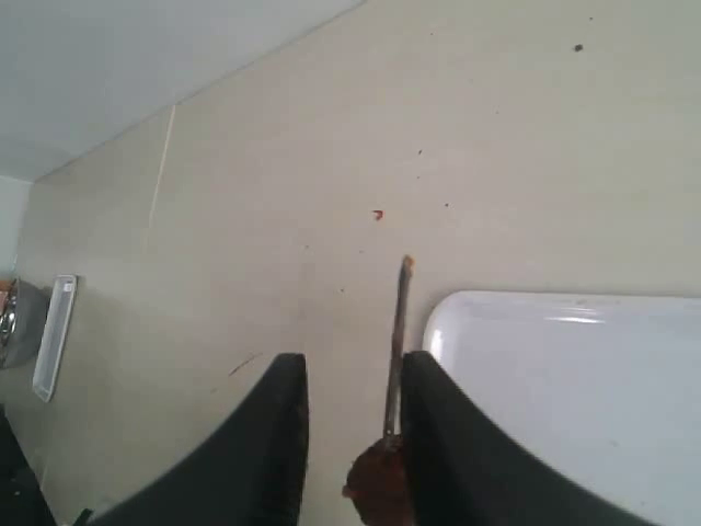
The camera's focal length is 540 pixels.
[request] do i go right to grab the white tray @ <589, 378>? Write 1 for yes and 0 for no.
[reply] 1
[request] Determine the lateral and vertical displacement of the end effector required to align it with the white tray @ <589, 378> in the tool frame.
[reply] right: 11.8 cm, then down: 8.3 cm
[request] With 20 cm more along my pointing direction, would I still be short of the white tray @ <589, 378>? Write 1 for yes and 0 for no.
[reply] 0
